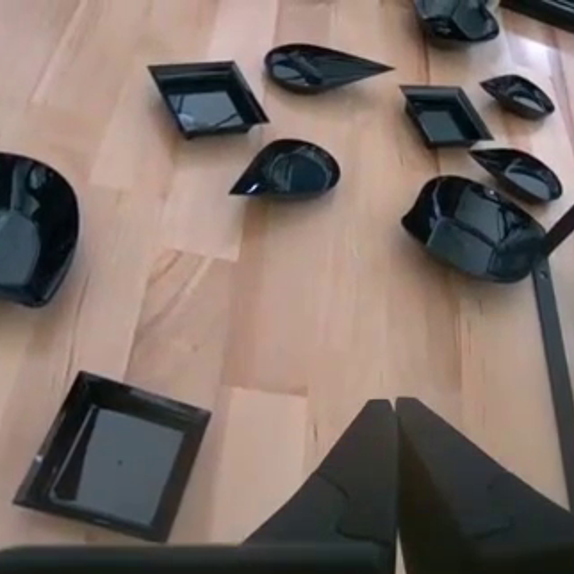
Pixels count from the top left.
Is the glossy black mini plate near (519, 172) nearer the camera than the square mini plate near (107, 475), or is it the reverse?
the square mini plate
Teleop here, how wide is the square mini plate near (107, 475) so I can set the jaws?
6.2 centimeters
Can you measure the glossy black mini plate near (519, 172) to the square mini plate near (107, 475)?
36.6 centimeters
